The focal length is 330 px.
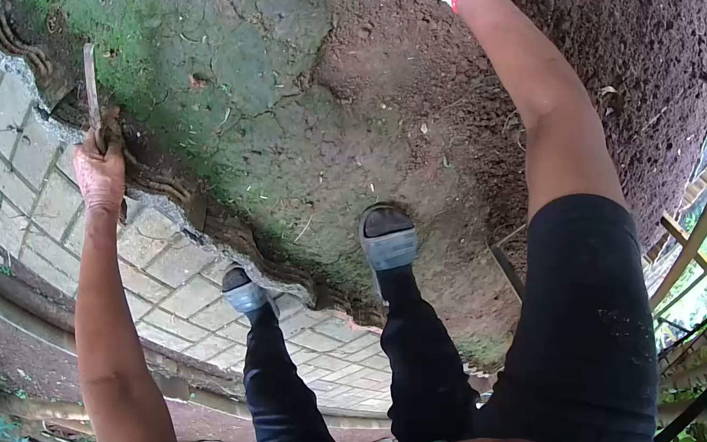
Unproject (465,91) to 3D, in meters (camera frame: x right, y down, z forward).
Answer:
(0.190, -0.217, 0.509)

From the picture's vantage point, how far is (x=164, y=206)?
42.3 centimetres

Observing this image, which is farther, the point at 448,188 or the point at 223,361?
the point at 223,361

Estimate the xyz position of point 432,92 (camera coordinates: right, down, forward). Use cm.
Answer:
(13.0, -21.3, 51.1)

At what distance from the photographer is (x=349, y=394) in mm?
1670

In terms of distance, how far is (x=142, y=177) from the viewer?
409mm

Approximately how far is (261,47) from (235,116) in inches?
4.29

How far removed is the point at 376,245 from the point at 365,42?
35.8 centimetres

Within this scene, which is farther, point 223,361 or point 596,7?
point 223,361

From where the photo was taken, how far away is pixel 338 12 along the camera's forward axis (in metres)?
0.384

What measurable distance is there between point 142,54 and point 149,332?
87.9 centimetres

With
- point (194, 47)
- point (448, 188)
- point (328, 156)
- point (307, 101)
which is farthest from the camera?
point (448, 188)

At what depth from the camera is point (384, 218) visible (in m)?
0.595

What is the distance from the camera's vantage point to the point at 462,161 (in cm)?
63.0

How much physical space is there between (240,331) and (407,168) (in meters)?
0.742

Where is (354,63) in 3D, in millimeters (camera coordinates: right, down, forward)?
(0, -237, 464)

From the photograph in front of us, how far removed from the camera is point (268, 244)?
61.5 centimetres

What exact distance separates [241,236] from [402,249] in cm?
30.4

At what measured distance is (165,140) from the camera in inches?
17.07

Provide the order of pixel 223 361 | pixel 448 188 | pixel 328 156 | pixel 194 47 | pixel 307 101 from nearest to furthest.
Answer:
pixel 194 47, pixel 307 101, pixel 328 156, pixel 448 188, pixel 223 361

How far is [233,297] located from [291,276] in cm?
25.4

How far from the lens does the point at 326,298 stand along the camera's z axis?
716 millimetres
